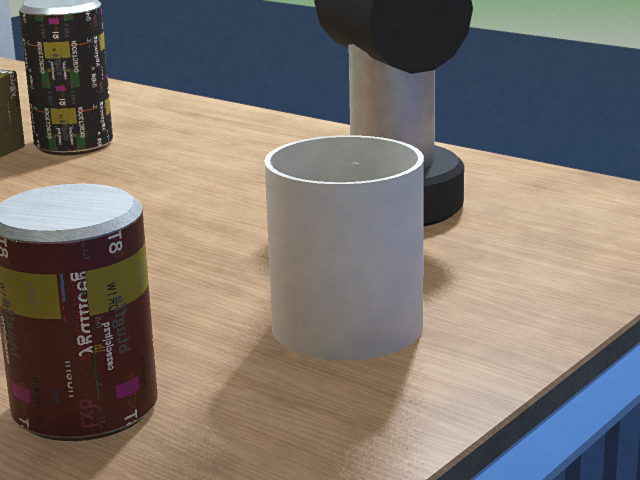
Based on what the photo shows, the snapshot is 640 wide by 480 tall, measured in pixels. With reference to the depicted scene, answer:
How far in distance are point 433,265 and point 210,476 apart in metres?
0.276

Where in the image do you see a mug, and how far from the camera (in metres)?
[345, 245], 0.676 metres

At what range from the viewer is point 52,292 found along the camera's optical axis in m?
0.594

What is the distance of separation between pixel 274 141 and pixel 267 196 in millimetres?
387

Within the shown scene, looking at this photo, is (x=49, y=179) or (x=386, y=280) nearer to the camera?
(x=386, y=280)

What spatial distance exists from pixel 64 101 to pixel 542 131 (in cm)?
345.1

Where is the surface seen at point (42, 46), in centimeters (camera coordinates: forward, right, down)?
(102.7, -22.1, -15.4)

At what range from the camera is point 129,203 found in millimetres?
618

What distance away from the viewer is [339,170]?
74.9 cm

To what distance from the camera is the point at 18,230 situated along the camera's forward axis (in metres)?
0.590

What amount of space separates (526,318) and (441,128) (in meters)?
3.703

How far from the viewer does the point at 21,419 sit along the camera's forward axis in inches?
24.81

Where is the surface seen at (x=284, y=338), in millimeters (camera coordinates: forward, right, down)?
(716, -20, 55)

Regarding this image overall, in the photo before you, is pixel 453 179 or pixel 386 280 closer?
pixel 386 280

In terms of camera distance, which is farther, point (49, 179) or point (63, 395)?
point (49, 179)

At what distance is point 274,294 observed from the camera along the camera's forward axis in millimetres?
716

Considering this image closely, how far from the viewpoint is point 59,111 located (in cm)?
104.4

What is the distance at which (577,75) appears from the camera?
5.038m
